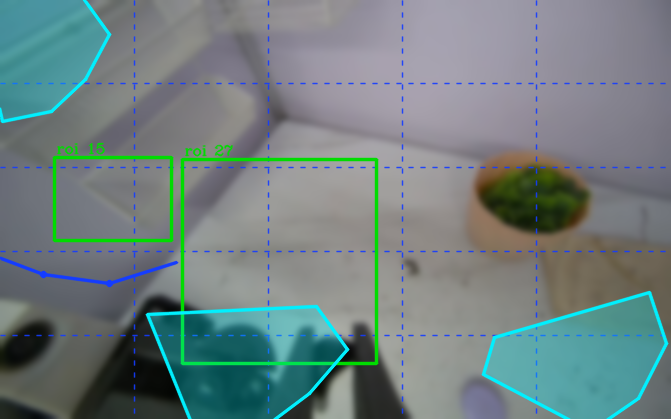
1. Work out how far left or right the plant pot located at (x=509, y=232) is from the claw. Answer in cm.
Right: 24.5 cm.
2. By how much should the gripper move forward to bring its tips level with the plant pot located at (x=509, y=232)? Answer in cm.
20.5 cm.
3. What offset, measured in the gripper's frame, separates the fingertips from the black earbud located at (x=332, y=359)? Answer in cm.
Right: 0.1 cm, down: 0.1 cm, back: 0.8 cm.
